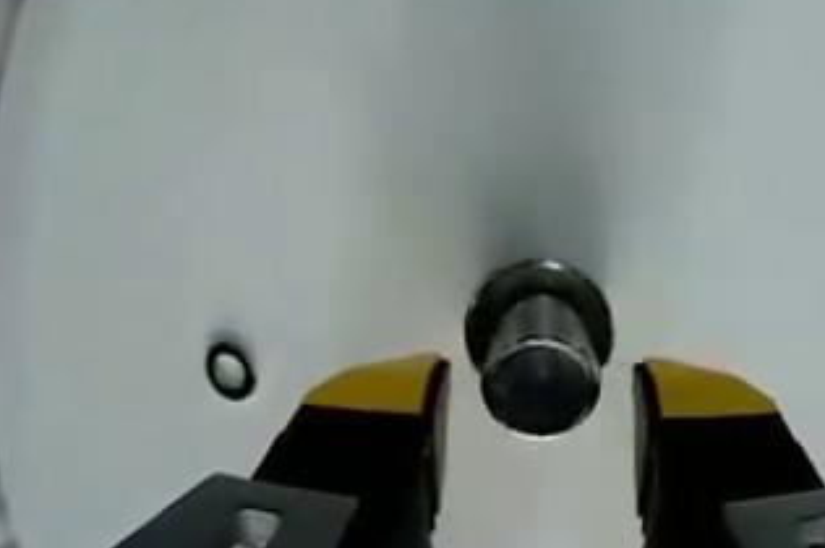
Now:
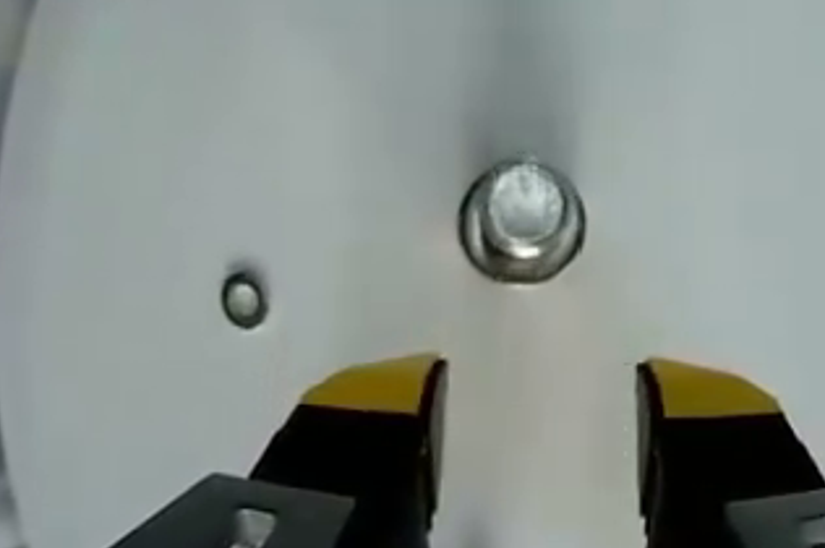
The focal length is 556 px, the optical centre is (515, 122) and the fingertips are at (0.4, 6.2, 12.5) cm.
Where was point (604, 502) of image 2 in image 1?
[601, 540]
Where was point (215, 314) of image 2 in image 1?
[198, 377]
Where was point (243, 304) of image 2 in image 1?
[229, 375]
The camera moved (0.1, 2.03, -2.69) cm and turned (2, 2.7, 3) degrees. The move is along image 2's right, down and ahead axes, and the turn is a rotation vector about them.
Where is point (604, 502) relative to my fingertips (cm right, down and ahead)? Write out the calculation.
In image 1: (601, 540)
Lens distortion: too large to triangulate
Depth by eye ≈ 14.7 cm
Right of the camera ≈ 2.9 cm
Down from the camera ≈ 12.3 cm
Offset = (right, down, depth) - fingertips = (2.9, 12.3, 14.7) - (0.4, 6.2, 12.5) = (2.5, 6.1, 2.2) cm
Would the fingertips close on that exact spot? no
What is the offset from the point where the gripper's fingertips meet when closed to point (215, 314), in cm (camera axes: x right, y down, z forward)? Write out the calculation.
In image 1: (198, 377)
Lens distortion: too large to triangulate
Depth by eye ≈ 16.2 cm
Right of the camera ≈ -10.3 cm
Down from the camera ≈ 6.6 cm
Offset = (right, down, depth) - fingertips = (-10.3, 6.6, 16.2) - (0.4, 6.2, 12.5) = (-10.7, 0.4, 3.7) cm
Would the fingertips close on that exact spot? no
